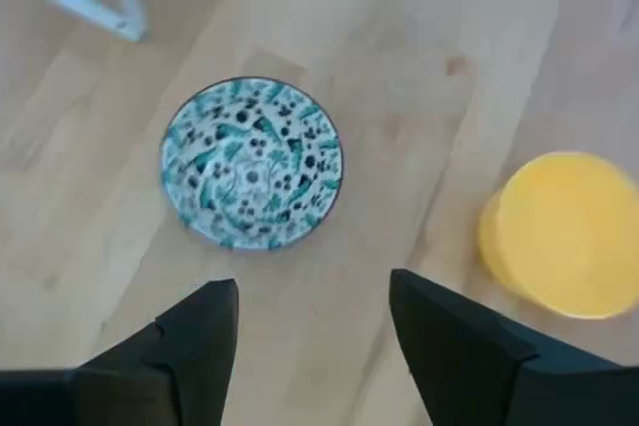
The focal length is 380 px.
After a pan to centre the yellow bowl seen at (x=565, y=228) that goes twice as far as needed, on which side of centre does the yellow bowl seen at (x=565, y=228) end up, right or left?
left
If the yellow bowl seen at (x=565, y=228) were slid straight up to the top edge of the photo, would it still be in the right half?
yes
